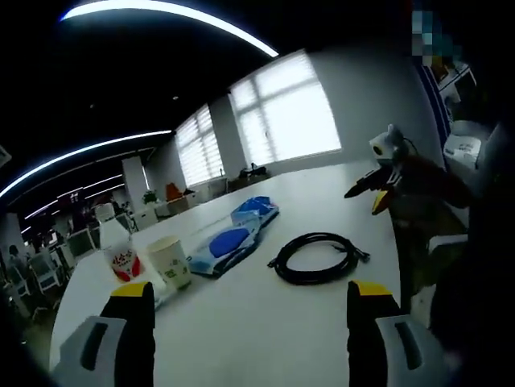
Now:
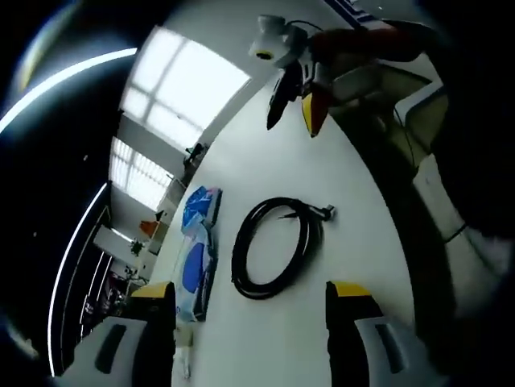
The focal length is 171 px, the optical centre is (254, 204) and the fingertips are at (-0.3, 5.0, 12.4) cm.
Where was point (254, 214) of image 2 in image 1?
[310, 236]
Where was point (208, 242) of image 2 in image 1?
[257, 233]
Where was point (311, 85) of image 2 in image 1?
[390, 187]
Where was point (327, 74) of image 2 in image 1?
[402, 188]
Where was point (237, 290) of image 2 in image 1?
[274, 270]
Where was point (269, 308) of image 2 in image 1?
[296, 292]
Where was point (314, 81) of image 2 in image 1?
[393, 185]
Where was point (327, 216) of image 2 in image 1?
[364, 256]
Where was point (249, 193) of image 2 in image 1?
[311, 224]
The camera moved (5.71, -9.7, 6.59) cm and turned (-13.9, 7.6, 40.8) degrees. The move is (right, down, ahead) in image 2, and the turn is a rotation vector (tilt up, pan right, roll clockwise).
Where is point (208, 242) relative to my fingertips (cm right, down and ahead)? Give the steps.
Match in image 1: (257, 233)
Lens distortion: small
With the camera's turn undone = (257, 233) rotated by (13.9, -7.6, -40.8) degrees = (240, 193)
Parallax in y = 193 - 242 = -49 px
Pixels from centre = 193 - 204 = -11 px
Depth = (focal length · move down - pixels from centre · move ahead) / parallax = (171 · (-9.7) - (-11) · 6.59) / (-49) = (-1658.7 - (-72.49)) / (-49) = -1586.21 / (-49) = 32.4 cm
Right of the camera ≈ -9.1 cm
Down from the camera ≈ 7.4 cm
From the fingertips = (right, down, depth) - fingertips = (-9.1, 7.4, 32.4) - (-0.3, 5.0, 12.4) = (-8.8, 2.4, 20.0) cm
Between the fingers? no
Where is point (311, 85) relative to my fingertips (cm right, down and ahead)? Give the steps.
Match in image 1: (390, 187)
Lens distortion: too large to triangulate
Depth by eye ≈ 16.0 cm
Right of the camera ≈ 6.8 cm
Down from the camera ≈ -14.2 cm
From the fingertips = (right, down, depth) - fingertips = (6.8, -14.2, 16.0) - (-0.3, 5.0, 12.4) = (7.1, -19.2, 3.6) cm
Between the fingers? no
